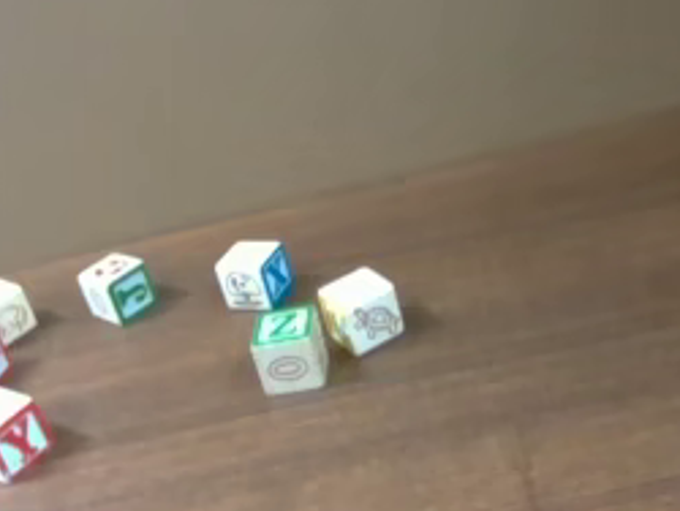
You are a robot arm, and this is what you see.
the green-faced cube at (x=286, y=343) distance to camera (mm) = 424
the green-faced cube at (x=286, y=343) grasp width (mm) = 36
